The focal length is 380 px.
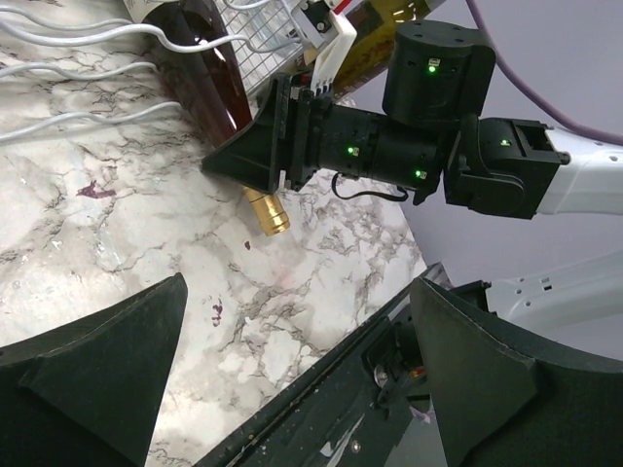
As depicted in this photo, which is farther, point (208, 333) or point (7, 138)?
point (208, 333)

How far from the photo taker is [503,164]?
0.915ft

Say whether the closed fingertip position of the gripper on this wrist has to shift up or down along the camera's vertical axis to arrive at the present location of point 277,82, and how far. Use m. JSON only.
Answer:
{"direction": "up", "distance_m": 0.140}

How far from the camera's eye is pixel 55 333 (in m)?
0.090

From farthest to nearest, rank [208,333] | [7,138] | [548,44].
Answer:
[548,44] > [208,333] > [7,138]

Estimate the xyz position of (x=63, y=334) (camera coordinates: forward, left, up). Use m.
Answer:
(0.089, 0.059, -0.023)

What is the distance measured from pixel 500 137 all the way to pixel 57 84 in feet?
1.120

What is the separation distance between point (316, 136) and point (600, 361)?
10.77 inches

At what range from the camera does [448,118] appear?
0.276 meters

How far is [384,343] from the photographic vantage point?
0.506 meters

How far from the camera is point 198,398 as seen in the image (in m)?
0.285

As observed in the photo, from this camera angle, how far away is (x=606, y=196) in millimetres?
293

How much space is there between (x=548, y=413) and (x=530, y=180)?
0.264 meters

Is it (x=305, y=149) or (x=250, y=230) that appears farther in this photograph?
(x=250, y=230)

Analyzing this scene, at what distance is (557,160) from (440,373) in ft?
0.765

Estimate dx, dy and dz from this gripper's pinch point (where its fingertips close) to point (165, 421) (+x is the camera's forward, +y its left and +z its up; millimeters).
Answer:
(111, 95, -107)

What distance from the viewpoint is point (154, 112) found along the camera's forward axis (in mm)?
351

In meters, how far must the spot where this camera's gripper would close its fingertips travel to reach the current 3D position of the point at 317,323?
0.289

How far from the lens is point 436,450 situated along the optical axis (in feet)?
1.716

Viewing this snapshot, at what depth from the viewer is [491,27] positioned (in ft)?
2.201

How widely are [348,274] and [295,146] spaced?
0.243m

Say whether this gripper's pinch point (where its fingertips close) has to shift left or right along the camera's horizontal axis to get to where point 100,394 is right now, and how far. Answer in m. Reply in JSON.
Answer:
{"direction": "left", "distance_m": 0.044}

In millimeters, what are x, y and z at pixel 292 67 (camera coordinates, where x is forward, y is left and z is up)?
(451, 26, 203)

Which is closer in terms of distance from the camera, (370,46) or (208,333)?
(208,333)

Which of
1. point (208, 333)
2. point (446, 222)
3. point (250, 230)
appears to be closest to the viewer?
point (208, 333)

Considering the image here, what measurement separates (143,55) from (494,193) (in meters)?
0.342

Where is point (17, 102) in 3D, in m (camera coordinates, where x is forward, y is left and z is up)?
(0.258, 0.204, 0.093)
